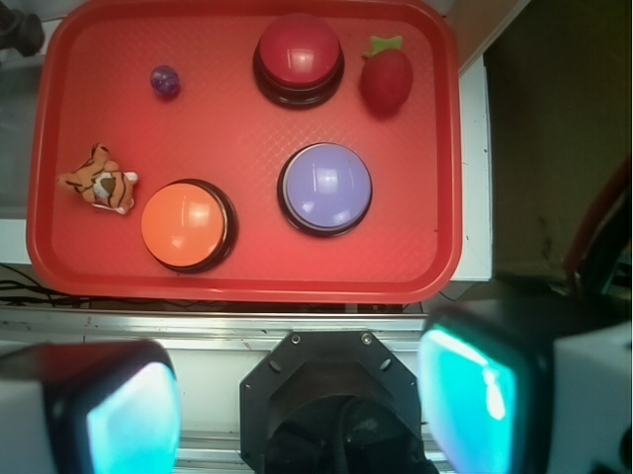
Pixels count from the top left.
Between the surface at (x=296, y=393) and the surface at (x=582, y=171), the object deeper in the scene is the surface at (x=582, y=171).
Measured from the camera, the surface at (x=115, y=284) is 28.1 cm away.
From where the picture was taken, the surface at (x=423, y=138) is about 30.7 cm away.
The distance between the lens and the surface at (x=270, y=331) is 27.8 cm.
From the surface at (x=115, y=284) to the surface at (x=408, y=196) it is 27.7 cm.
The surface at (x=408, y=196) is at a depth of 30.3 cm.
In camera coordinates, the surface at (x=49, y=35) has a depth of 31.4 cm.
